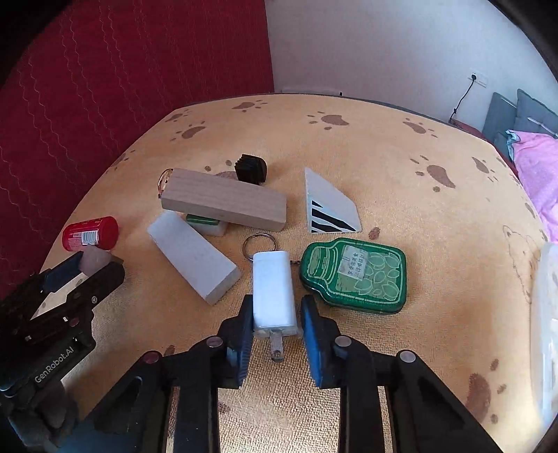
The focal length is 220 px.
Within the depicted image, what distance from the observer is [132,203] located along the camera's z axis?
0.668 feet

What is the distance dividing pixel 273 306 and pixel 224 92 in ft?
2.707

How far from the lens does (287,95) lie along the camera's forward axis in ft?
1.150

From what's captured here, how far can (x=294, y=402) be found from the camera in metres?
0.096

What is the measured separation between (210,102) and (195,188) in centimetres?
38.3

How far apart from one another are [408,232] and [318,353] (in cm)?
12.9

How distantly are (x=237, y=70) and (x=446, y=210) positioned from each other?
93.8cm

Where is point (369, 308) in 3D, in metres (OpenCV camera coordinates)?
(0.050, 0.035, 0.110)

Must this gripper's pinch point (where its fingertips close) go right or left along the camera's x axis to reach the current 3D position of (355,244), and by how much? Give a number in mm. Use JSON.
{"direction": "right", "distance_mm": 46}

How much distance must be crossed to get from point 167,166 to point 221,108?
19.2 cm

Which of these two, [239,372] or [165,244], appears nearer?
[239,372]

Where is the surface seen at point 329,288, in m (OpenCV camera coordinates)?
(0.027, 0.023, 0.115)

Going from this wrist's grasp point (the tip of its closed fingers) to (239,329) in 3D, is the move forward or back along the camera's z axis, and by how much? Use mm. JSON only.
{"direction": "back", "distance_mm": 41}

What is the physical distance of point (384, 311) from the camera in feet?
0.354

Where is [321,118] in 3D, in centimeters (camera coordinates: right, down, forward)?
(6.1, -18.7, 27.1)

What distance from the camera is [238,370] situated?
69 mm

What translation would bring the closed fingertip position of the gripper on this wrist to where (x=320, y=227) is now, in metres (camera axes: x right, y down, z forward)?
(0.027, -0.050, 0.022)

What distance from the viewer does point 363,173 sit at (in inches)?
7.66

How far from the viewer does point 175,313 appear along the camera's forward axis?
13.0 centimetres

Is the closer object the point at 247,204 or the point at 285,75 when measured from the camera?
the point at 247,204

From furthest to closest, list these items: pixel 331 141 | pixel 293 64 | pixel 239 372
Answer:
pixel 293 64, pixel 331 141, pixel 239 372

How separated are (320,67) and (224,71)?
2.598 ft

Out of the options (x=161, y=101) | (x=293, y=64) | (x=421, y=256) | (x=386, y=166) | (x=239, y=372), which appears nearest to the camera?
(x=239, y=372)

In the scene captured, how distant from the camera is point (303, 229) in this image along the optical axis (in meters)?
0.161

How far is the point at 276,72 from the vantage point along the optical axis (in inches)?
43.07

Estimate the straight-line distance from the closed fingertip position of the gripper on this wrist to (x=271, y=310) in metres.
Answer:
0.030

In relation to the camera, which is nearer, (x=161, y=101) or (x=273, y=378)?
(x=273, y=378)
